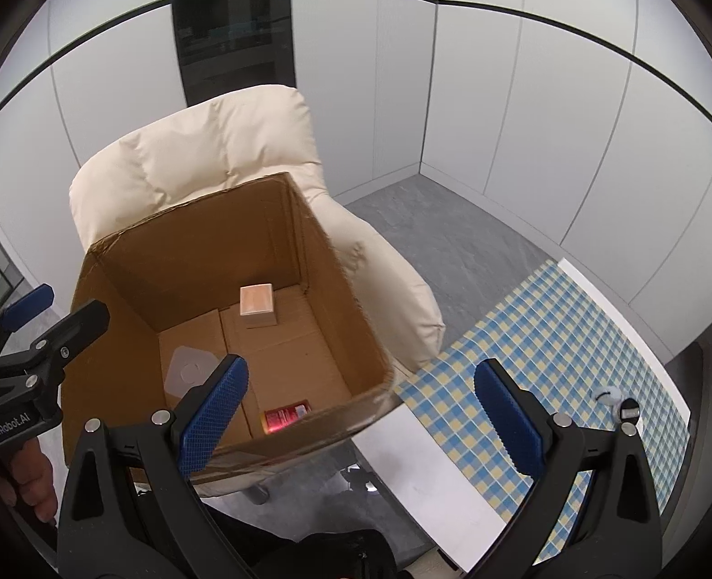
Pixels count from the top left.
Operator: Roughly how far is point (x=373, y=84) from point (x=334, y=413) in the actual scene in centimeters? A rough figure will do.
Robot: 119 cm
Operator: Roughly how far is point (x=260, y=408) from point (x=445, y=154) in the actual scene in centimeters? A rough figure will do.
Robot: 143 cm
Operator: Roughly how far is point (x=121, y=245) from point (x=486, y=267) in the actual scene in centimeters? A rough figure will do.
Robot: 117 cm
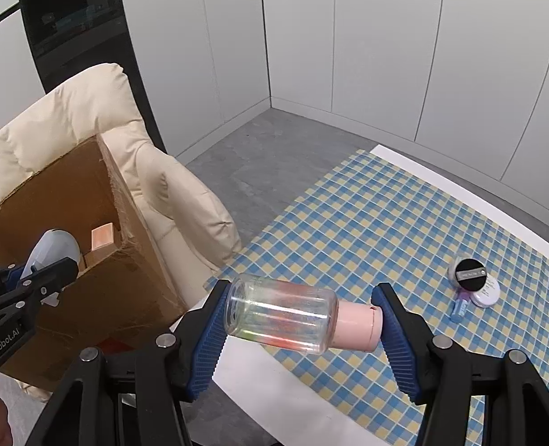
Operator: Roughly how far is point (x=217, y=321) from point (x=157, y=266) in the actual scene in centimeters? A rough figure will do.
Robot: 25 cm
Operator: Roughly how far is point (x=310, y=381) from point (x=389, y=89) in the actual scene in centimeters? A rough figure will do.
Robot: 120 cm
Operator: Roughly how far is point (x=67, y=153) from point (x=97, y=171) in the actual scene in centimeters? A rough figure will do.
Robot: 7 cm
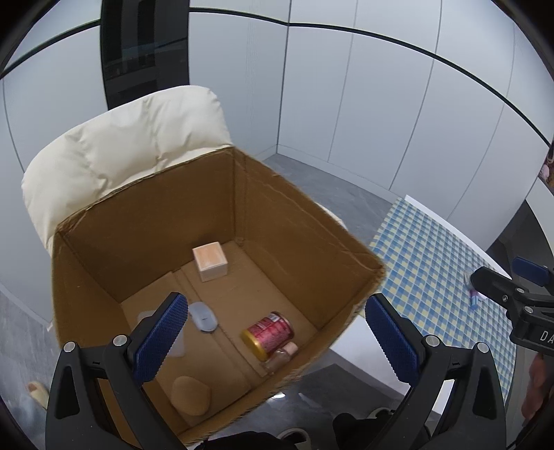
Operator: Roughly how far is point (x=408, y=127) from point (x=405, y=302) in the actual scene in centimeters? A rough figure will do.
Robot: 107 cm
Operator: Roughly how far is point (x=289, y=294) from point (x=263, y=260) in the actual scene in centimeters? A rough figure will do.
Robot: 8 cm
Operator: Roughly how far is point (x=204, y=398) from point (x=268, y=124) in the actual scene in centimeters? A rough figure will do.
Robot: 149 cm
